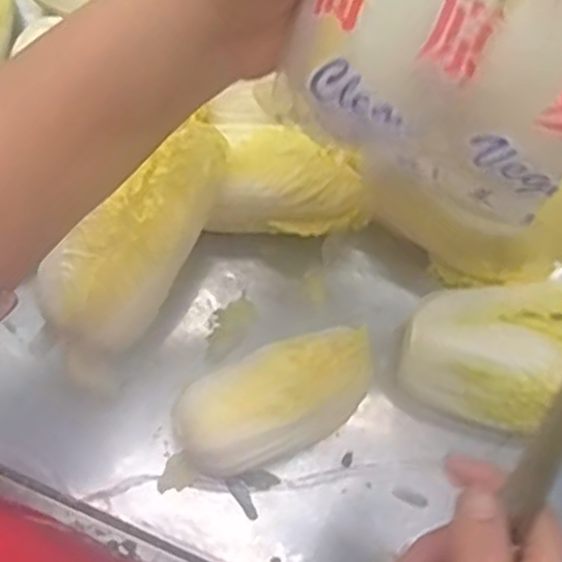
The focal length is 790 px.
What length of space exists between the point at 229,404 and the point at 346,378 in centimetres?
7.8

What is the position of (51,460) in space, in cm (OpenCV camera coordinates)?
(-15.6, 12.2, 51.3)

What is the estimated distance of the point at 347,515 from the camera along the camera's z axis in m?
0.53

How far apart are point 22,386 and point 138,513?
4.76 inches

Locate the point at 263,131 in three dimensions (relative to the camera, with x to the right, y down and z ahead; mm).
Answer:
(-13, -96, 525)

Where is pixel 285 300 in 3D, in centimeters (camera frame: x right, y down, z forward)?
(0.2, 1.5, 56.4)

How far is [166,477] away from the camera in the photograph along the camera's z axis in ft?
1.69

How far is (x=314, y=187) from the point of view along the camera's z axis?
20.24 inches

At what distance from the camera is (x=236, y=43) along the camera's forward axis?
11.36 inches

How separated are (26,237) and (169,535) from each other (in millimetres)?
270

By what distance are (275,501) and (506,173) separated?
1.061 ft

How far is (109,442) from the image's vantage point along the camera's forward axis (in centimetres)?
52.3

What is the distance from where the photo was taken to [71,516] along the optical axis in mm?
486

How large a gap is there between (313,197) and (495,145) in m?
0.26

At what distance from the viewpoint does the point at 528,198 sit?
0.27 m

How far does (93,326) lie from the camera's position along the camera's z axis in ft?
1.59

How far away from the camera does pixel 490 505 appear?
32.3cm
